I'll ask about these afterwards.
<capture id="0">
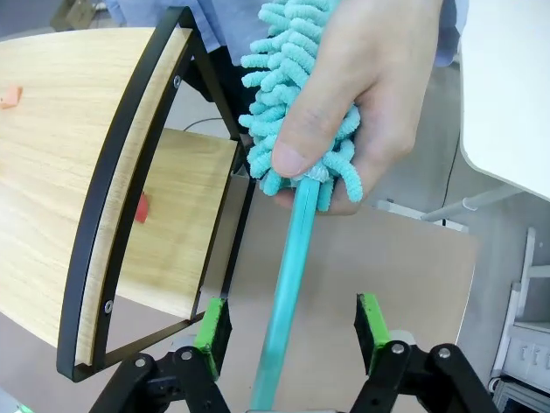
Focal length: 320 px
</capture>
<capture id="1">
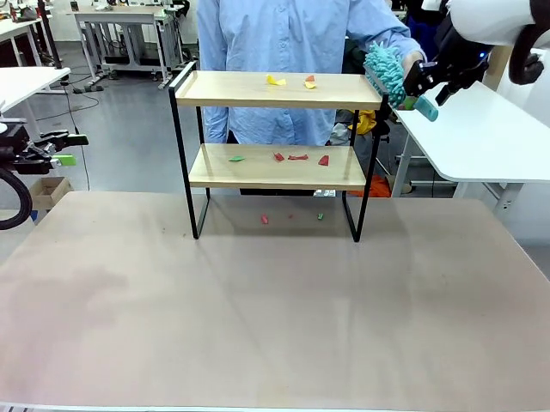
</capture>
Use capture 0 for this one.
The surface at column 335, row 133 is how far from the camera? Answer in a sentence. I'd estimate 129 millimetres.
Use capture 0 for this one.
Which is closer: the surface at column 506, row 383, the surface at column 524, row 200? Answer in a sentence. The closer one is the surface at column 506, row 383.
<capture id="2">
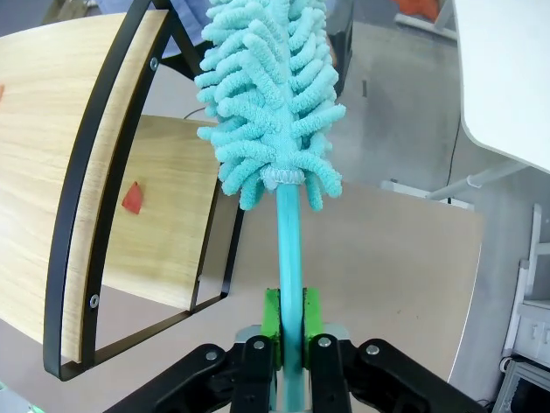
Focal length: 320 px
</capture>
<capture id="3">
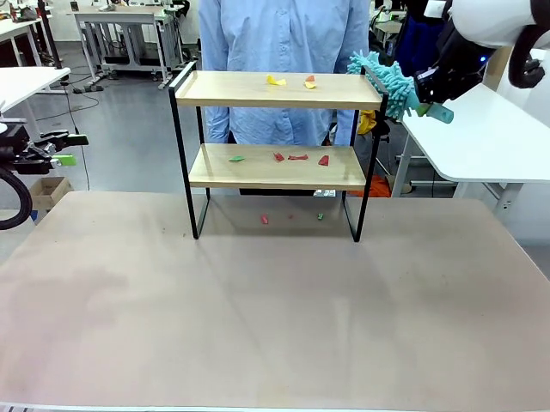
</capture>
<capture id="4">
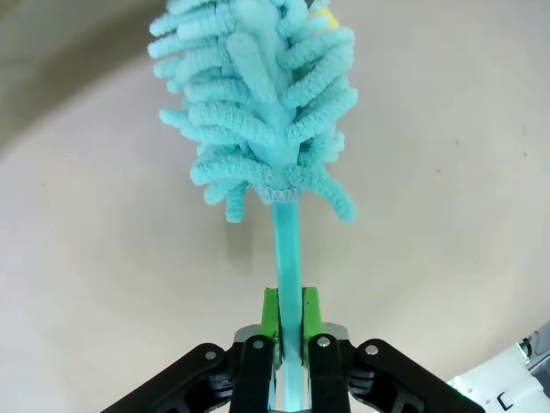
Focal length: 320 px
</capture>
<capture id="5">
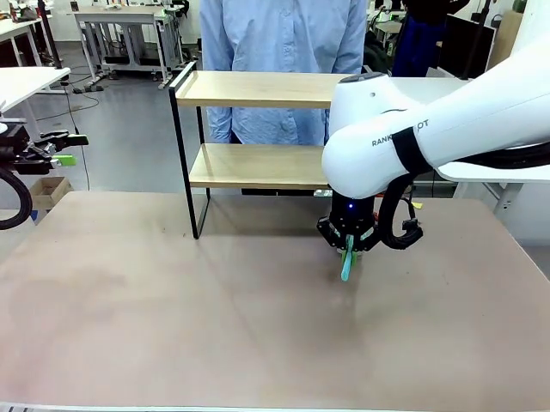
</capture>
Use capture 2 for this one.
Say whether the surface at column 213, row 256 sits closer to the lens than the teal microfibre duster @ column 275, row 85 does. No
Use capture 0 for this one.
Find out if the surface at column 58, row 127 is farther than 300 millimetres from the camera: No
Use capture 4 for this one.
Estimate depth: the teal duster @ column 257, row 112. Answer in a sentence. The camera is 101 millimetres from the teal duster @ column 257, row 112.
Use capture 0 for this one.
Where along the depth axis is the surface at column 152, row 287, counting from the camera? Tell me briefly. Roughly 312 millimetres.
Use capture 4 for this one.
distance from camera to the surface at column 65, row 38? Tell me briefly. 154 millimetres from the camera.
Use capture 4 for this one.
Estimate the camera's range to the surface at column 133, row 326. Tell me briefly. Looks like 235 millimetres.
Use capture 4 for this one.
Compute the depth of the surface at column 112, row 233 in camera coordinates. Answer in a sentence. Its depth is about 205 millimetres.
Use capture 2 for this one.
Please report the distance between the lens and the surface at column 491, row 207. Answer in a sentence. The depth is 1255 millimetres.
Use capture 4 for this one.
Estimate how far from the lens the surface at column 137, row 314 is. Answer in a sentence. The surface at column 137, row 314 sits about 231 millimetres away.
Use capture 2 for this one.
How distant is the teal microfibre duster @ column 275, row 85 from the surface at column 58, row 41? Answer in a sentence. It comes to 159 millimetres.
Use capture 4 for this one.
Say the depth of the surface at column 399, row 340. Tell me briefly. About 262 millimetres.
